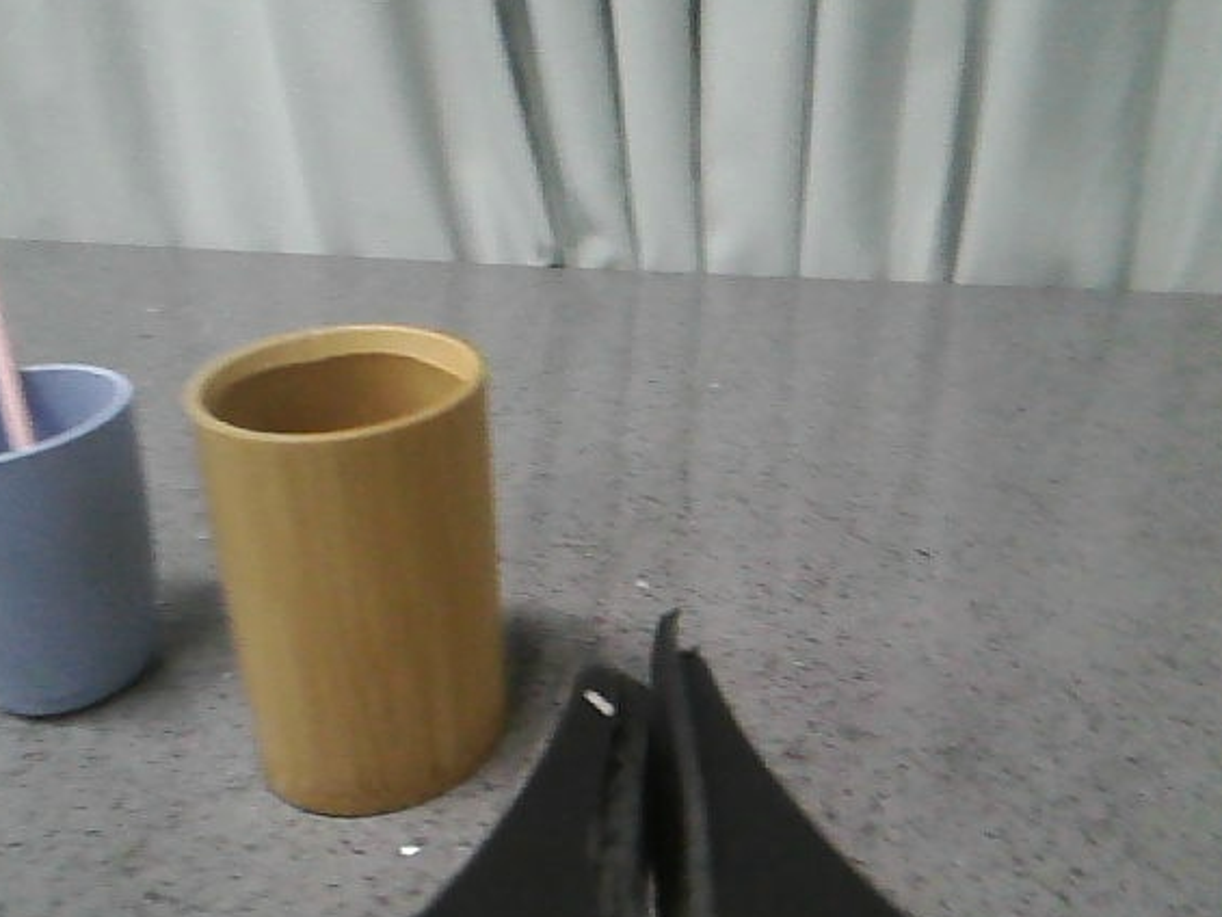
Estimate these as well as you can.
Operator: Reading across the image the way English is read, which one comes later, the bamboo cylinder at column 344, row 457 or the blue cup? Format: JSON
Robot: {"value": "the bamboo cylinder"}
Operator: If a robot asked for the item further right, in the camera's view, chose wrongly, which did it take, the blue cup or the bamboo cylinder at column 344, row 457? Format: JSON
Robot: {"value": "the blue cup"}
